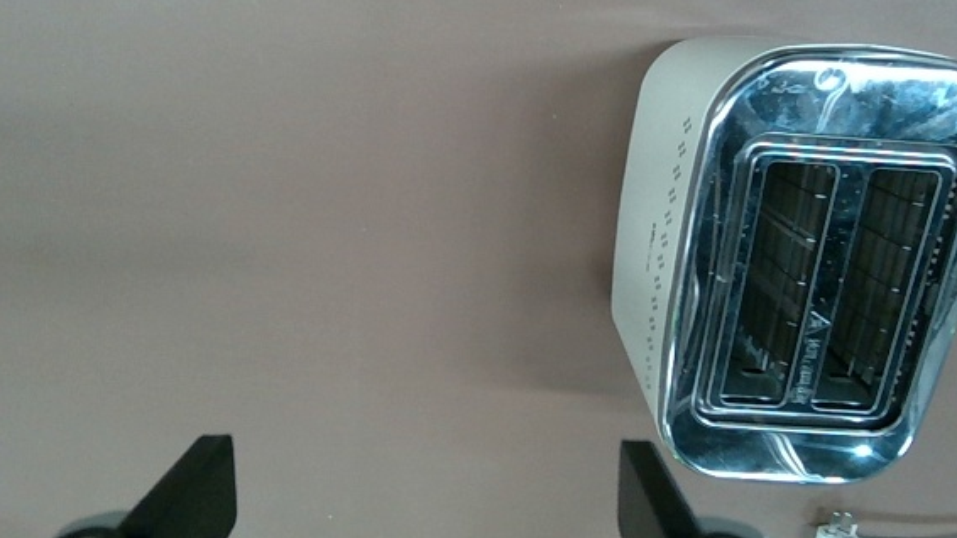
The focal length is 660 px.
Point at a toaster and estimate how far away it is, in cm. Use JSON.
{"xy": [807, 186], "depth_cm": 35.1}
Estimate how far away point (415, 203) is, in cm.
51.8
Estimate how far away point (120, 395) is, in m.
0.574
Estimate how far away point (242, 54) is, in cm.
48.6
